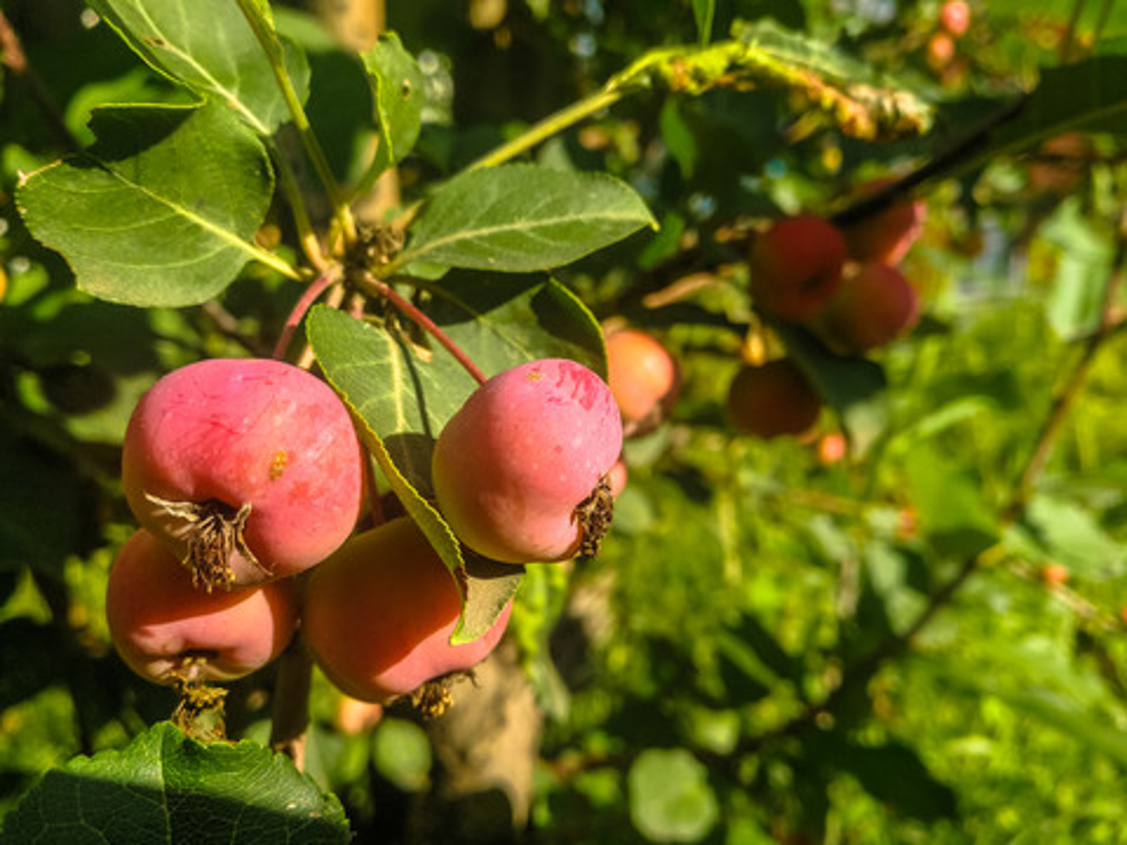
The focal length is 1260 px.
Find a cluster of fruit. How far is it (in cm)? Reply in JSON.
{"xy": [304, 505], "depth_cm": 18.1}
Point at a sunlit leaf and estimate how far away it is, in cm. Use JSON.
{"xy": [156, 205], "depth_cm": 20.6}
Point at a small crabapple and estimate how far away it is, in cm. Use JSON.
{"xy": [243, 468], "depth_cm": 17.8}
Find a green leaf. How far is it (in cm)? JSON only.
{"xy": [409, 437], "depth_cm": 19.9}
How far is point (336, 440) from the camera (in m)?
0.184
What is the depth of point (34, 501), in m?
0.256
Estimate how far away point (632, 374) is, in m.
0.280
